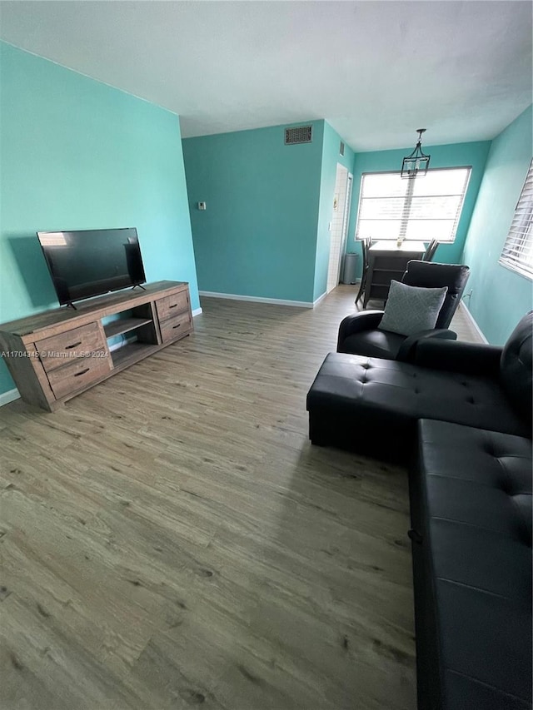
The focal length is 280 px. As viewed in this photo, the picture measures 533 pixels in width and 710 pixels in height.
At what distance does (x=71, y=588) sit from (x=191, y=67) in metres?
3.50

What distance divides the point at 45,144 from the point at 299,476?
3.15 m

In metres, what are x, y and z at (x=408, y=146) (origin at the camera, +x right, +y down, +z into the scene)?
(2.64, -3.87, 5.27)

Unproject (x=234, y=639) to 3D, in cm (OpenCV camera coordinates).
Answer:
(-12, 102, 102)

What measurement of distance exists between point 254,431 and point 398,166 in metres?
6.09

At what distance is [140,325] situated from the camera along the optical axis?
292cm

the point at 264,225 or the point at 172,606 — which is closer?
the point at 172,606

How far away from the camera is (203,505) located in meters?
1.49

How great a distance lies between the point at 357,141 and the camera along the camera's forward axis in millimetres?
4770

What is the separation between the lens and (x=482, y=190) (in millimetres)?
4844

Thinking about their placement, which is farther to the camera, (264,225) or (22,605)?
(264,225)

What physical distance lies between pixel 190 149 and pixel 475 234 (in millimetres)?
4834

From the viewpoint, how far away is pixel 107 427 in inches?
81.4

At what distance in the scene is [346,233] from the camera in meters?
6.31

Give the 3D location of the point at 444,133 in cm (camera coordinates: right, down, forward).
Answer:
(278, -346, 443)

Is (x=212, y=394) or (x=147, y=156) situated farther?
(x=147, y=156)

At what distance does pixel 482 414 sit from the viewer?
1.44 metres

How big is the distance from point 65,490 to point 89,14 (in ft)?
9.22

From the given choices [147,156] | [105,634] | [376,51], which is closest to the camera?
[105,634]

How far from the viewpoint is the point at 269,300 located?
485cm

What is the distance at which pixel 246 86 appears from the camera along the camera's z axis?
2.64 m

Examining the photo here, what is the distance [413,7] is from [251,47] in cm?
104

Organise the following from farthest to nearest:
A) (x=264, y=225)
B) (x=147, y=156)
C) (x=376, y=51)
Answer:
(x=264, y=225), (x=147, y=156), (x=376, y=51)
